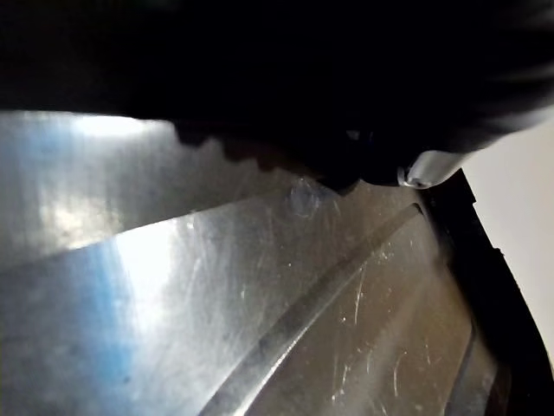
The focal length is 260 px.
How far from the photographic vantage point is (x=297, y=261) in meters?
0.112

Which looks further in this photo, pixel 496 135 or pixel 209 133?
pixel 209 133

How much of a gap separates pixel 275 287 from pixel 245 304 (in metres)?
0.014

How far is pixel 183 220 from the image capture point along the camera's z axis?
89mm

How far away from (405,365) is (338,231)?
0.073 metres

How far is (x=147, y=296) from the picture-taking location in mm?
76

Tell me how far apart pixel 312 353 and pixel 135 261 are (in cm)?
6.7

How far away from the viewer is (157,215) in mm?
83

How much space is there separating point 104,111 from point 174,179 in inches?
1.04

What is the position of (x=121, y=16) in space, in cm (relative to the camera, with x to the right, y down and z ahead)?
(-3.5, -4.3, 5.5)

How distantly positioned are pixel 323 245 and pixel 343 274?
0.057 ft

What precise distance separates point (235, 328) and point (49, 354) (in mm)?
49

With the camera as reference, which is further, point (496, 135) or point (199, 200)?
point (199, 200)

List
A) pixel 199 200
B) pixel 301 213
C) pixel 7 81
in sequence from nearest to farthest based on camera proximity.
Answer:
pixel 7 81 → pixel 199 200 → pixel 301 213

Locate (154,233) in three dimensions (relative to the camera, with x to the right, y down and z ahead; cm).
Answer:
(-4.0, 0.5, 8.1)

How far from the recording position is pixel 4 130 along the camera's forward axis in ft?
0.204

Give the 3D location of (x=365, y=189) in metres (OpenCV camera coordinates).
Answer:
(0.048, -0.016, 0.153)

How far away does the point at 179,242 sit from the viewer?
8.7cm

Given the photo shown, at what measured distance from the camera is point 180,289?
0.274 ft

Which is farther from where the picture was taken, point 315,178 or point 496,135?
point 315,178

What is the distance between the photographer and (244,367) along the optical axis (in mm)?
85

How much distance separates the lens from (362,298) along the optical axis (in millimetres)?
129

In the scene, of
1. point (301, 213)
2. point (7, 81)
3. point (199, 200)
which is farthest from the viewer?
point (301, 213)
